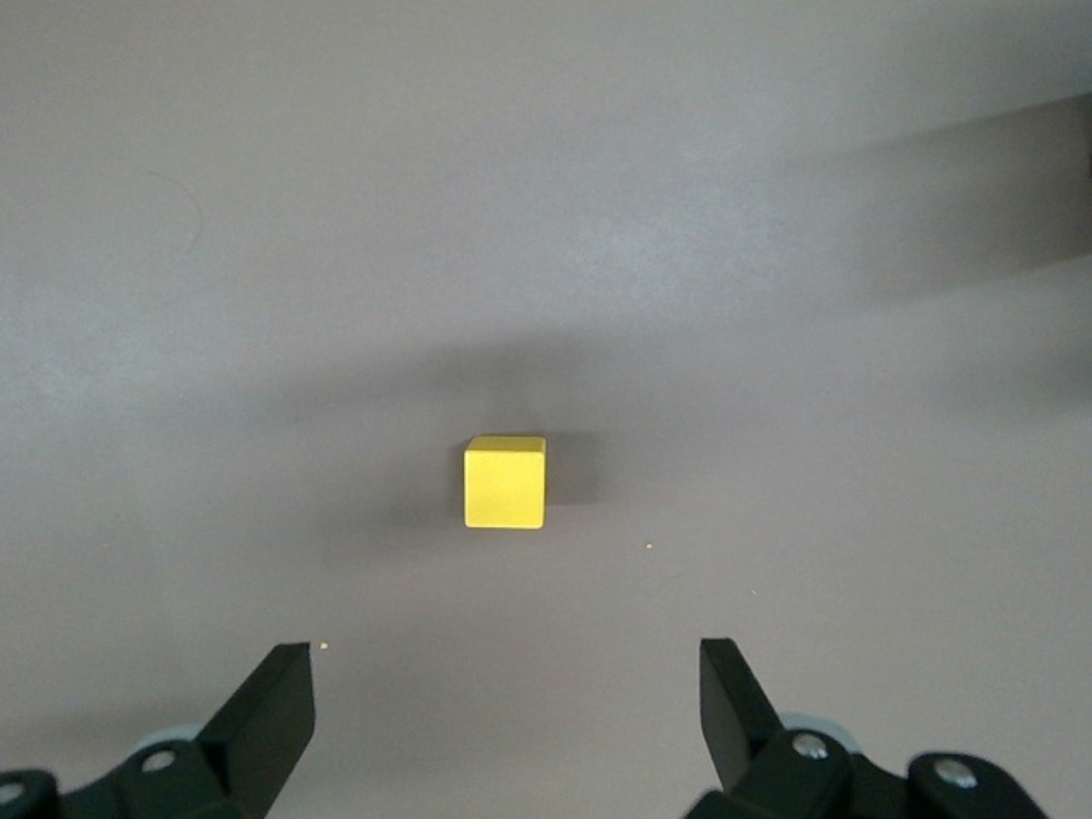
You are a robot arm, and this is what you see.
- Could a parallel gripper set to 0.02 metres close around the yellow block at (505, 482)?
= no
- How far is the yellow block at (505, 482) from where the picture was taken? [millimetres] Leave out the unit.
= 410
